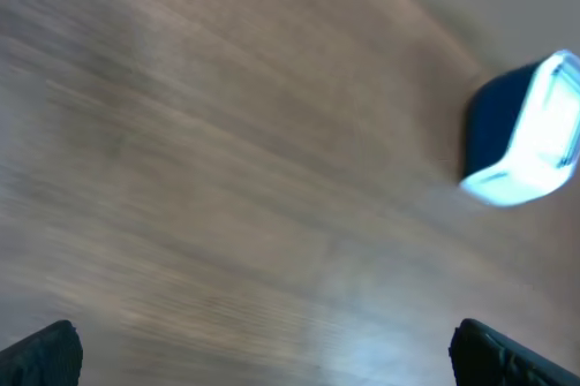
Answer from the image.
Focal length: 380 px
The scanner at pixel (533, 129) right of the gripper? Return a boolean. True
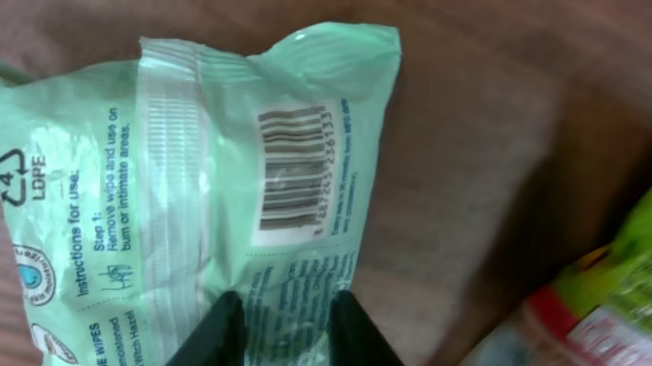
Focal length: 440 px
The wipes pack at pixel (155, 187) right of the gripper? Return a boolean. False
